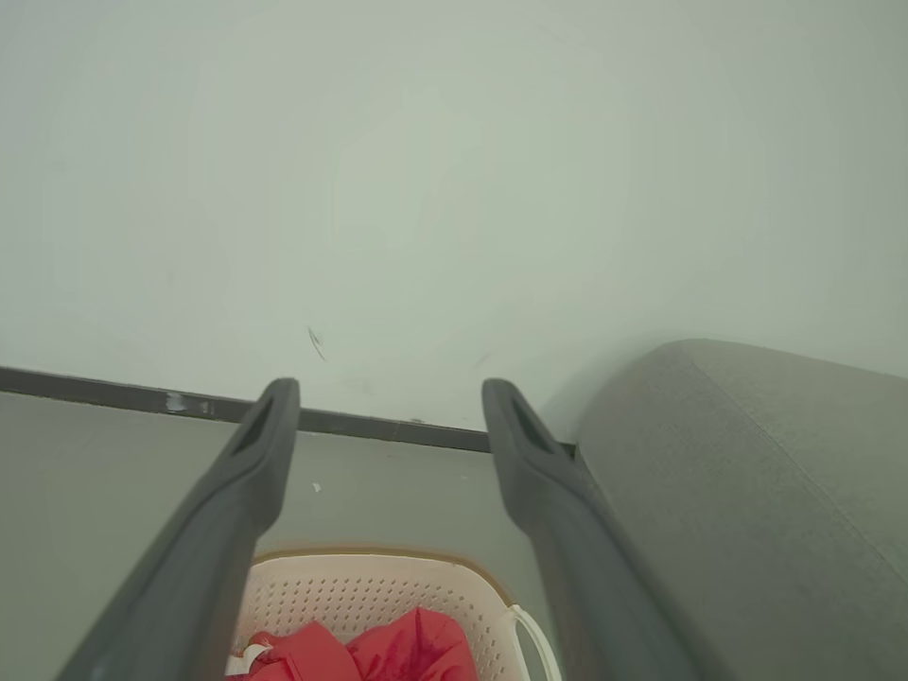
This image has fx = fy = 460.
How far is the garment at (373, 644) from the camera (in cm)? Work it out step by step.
True span ~ 19.6 cm
Edge pixels: (261, 644), (467, 644)
Span in pixels = 467 - 261 = 206 px
Distance from the camera = focal length * true span / span in pixels = 460 * 19.6 / 206 = 43.8 cm
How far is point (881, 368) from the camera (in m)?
0.807
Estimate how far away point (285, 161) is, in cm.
53.5
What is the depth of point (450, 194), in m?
0.574
